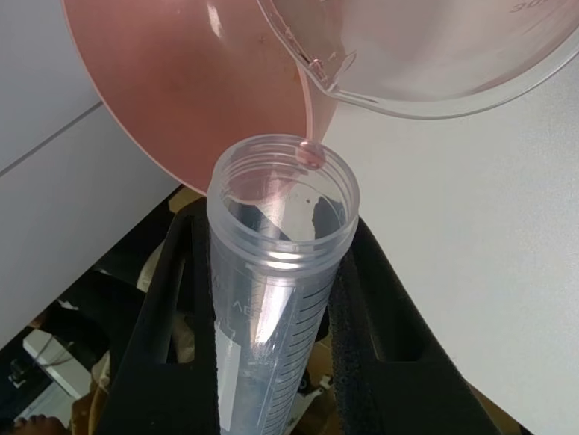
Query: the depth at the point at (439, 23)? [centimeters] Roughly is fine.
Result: Roughly 22 cm from the viewpoint.
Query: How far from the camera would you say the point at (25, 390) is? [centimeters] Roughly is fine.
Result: The depth is 211 cm.
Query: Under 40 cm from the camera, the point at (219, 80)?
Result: Yes.
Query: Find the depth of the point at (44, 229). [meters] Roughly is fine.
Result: It's 0.49 m away.
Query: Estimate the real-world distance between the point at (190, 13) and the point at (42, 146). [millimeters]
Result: Straight line: 211 mm.
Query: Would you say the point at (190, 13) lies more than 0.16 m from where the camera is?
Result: Yes.
